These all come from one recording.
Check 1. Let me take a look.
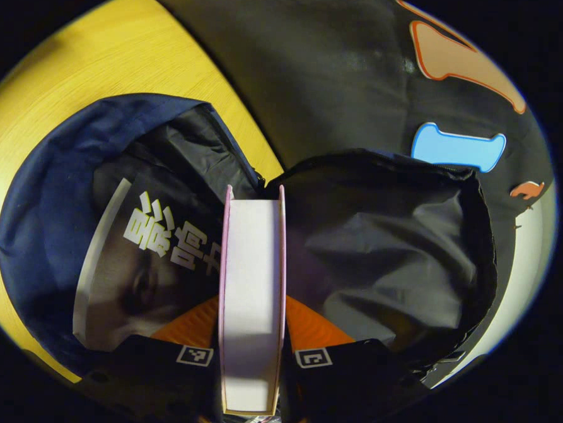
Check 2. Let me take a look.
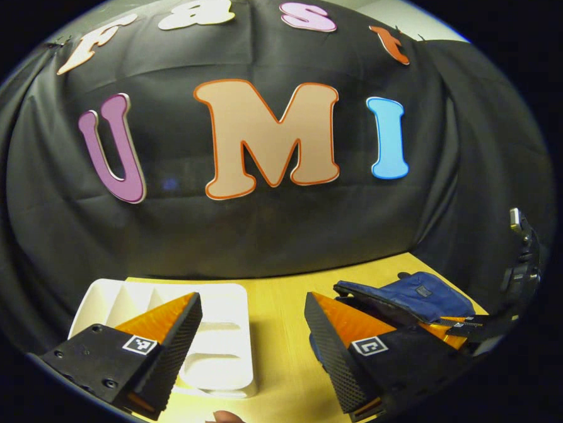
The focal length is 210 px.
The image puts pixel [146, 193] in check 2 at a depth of 39.6 centimeters.
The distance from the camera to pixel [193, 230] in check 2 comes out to 46.2 centimeters.
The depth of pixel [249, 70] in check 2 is 34.1 centimeters.
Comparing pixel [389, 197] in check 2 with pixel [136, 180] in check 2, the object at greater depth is pixel [389, 197] in check 2.
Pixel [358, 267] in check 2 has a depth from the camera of 61.1 centimeters.
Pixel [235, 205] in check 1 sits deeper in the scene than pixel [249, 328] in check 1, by 3.3 centimeters.
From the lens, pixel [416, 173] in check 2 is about 52.4 centimeters away.
